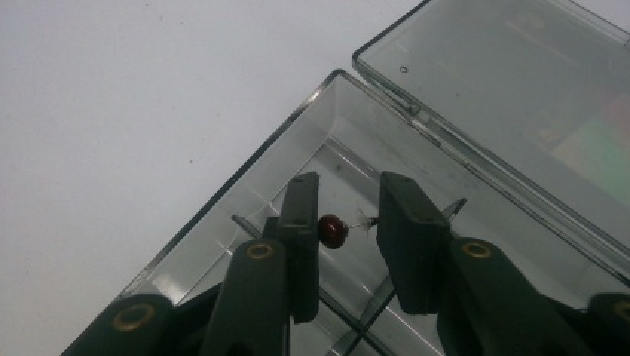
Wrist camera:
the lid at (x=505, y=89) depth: 0.150 meters
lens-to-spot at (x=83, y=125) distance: 0.156 meters
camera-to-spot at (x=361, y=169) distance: 0.140 meters
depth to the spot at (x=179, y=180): 0.146 meters
